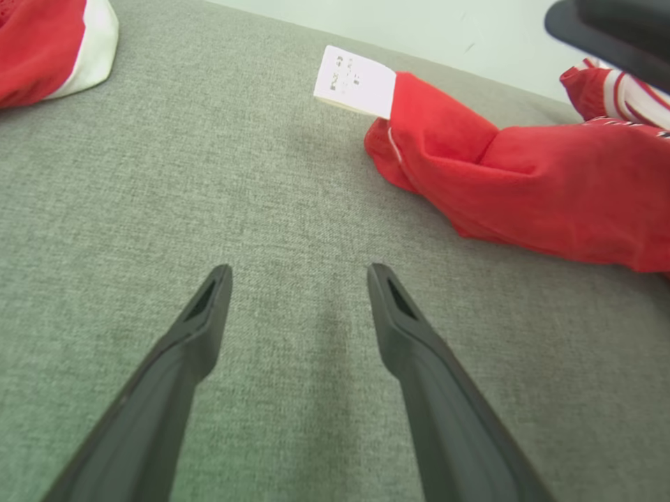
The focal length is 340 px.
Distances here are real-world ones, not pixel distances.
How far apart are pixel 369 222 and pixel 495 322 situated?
65 millimetres

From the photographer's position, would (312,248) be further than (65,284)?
Yes

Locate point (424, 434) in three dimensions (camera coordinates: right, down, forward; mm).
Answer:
(17, 35, 69)

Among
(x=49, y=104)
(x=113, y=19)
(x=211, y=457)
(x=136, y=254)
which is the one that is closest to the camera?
(x=211, y=457)

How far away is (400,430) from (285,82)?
0.633ft

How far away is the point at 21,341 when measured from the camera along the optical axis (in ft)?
0.295

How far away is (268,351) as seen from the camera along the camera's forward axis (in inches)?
4.43

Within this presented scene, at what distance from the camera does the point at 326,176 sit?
16.3cm

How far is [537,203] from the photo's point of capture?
5.65 inches

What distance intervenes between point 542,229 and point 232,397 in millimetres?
138

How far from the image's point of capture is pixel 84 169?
0.409 feet

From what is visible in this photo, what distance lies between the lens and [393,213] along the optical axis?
0.162 m

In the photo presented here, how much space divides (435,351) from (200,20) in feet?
0.930

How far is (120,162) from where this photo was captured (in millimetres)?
132

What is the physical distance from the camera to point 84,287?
10.3 centimetres

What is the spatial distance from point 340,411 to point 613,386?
0.393 feet

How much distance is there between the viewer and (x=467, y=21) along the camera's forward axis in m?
0.506

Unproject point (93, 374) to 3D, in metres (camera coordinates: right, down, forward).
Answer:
(-0.071, 0.037, 0.093)

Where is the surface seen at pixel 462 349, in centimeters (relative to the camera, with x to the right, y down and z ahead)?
(4.7, 3.7, 13.6)

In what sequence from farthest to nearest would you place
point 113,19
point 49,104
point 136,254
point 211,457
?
1. point 113,19
2. point 49,104
3. point 136,254
4. point 211,457

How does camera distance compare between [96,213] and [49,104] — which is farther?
[49,104]

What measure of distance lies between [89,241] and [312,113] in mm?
132

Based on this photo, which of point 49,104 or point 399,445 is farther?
point 49,104
